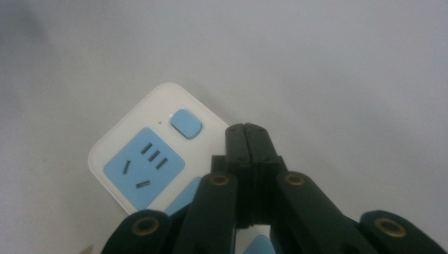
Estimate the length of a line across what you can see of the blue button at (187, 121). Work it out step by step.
Actual size ≈ 1.3 cm
Endpoints: (178, 131), (194, 115)
Apparent size = √((194 - 178)² + (131 - 115)²) = 23 px
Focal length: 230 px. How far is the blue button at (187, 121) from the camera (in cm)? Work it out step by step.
Distance = focal length × actual size / apparent size = 230 × 1.3 / 23 = 13.0 cm
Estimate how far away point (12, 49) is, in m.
0.191
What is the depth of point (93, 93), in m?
0.175
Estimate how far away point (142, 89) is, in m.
0.174
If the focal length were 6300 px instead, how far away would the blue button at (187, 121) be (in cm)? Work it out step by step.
Distance = focal length × actual size / apparent size = 6300 × 1.3 / 23 = 356.1 cm
